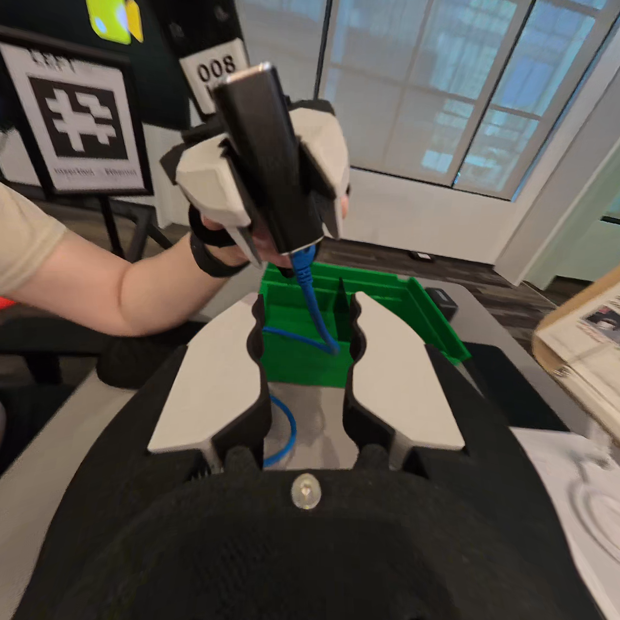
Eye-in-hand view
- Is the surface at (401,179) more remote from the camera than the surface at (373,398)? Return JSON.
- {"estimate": true}
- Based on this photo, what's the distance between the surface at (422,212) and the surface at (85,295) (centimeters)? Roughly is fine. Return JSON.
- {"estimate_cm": 310}
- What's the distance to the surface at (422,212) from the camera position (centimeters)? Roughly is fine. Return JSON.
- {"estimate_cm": 282}
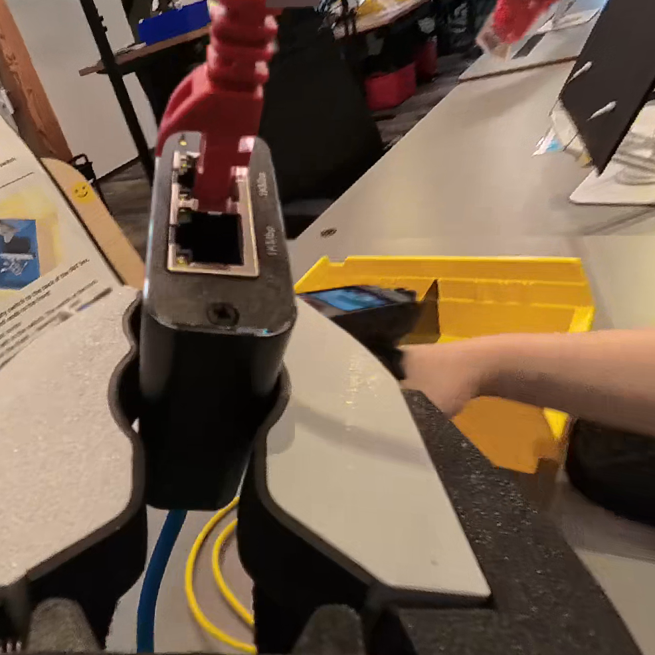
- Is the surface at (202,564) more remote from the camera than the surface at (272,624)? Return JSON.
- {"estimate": true}
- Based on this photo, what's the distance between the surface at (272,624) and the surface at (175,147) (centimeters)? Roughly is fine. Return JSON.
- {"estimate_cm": 38}
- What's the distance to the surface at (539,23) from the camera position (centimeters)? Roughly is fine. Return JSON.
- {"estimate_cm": 240}
